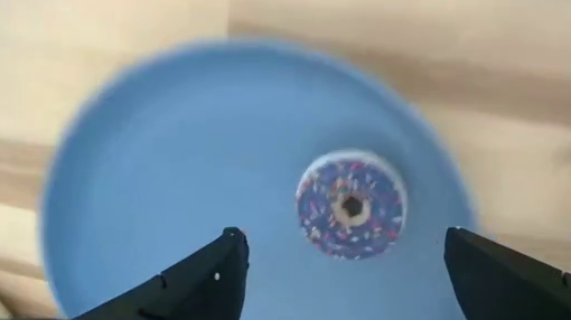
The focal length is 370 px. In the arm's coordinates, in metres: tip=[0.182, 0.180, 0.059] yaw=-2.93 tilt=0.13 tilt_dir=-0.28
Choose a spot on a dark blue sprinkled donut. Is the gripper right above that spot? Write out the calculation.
Dark blue sprinkled donut: pixel (350, 188)
Going straight down, the gripper lands at: (351, 186)
Gap right in the image: about 0.000 m
Gap up in the image: about 0.000 m
Image right, in the arm's axes = (cos(yaw), sin(yaw)) = (cos(-2.93), sin(-2.93)) = (-0.978, -0.210)
Image up, in the arm's axes = (-sin(yaw), cos(yaw)) = (0.210, -0.978)
Move = gap right * image right + gap up * image up = 0.000 * (-0.978, -0.210) + 0.000 * (0.210, -0.978) = (0.000, 0.000) m
Target = tip + move = (0.182, 0.180) + (0.000, 0.000) = (0.182, 0.180) m
Distance to move = sqrt(0.000^2 + 0.000^2) = 0.000 m
Lined up (within 0.02 m)? 0.000 < 0.02, so yes
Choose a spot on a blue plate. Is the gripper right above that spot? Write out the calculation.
Blue plate: pixel (194, 142)
Going straight down, the gripper lands at: (351, 186)
Gap right in the image: about -0.073 m
Gap up in the image: about 0.017 m
Image right, in the arm's axes = (cos(yaw), sin(yaw)) = (cos(-2.93), sin(-2.93)) = (-0.978, -0.210)
Image up, in the arm's axes = (-sin(yaw), cos(yaw)) = (0.210, -0.978)
Move = gap right * image right + gap up * image up = -0.073 * (-0.978, -0.210) + 0.017 * (0.210, -0.978) = (0.075, -0.001) m
Target = tip + move = (0.182, 0.180) + (0.075, -0.001) = (0.257, 0.179) m
Distance to move = sqrt(0.075^2 + (-0.001)^2) = 0.075 m
Lined up (within 0.02 m)? 0.075 >= 0.02, so no
